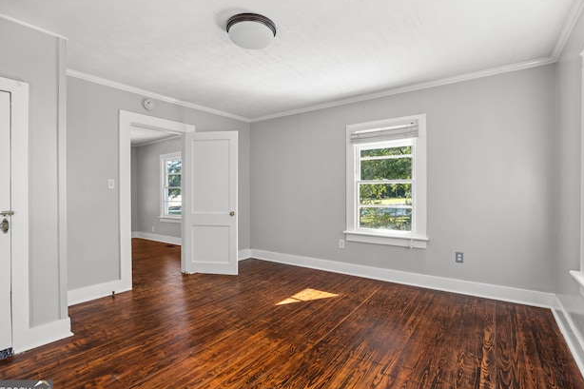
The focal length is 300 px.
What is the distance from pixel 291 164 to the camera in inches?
193

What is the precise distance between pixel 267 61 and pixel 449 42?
1697 mm

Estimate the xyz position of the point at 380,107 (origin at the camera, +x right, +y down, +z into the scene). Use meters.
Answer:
(1.20, -1.16, 3.98)

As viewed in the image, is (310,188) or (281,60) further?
(310,188)

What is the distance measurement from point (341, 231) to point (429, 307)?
5.43 ft

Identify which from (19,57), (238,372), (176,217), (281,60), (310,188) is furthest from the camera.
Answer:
(176,217)

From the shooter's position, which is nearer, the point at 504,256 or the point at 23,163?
the point at 23,163

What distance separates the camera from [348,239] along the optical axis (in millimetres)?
4274

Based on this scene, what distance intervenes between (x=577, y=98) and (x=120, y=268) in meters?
4.73

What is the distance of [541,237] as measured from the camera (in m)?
2.97

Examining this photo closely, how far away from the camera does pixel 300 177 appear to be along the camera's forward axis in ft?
15.8

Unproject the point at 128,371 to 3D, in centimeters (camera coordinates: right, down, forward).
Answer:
(-107, 117, 196)

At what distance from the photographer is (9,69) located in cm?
226

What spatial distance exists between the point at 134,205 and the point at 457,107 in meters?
7.86

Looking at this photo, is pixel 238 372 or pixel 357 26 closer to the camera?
pixel 238 372

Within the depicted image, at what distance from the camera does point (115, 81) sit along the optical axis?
354 cm

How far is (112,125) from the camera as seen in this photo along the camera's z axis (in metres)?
3.58

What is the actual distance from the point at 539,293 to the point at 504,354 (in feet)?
4.34

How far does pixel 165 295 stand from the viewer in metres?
3.45

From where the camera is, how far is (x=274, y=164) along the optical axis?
5.11m

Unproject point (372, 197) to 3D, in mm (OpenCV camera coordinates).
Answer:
(1130, 41, 4146)

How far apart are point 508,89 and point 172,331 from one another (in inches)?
160

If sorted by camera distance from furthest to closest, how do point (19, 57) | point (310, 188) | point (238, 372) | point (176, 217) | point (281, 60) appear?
point (176, 217)
point (310, 188)
point (281, 60)
point (19, 57)
point (238, 372)
